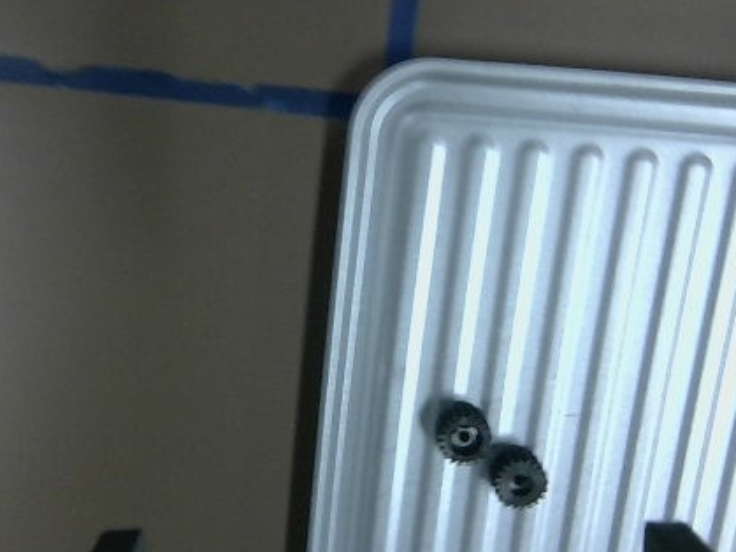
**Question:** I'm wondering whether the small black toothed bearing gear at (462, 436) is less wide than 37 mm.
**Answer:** Yes.

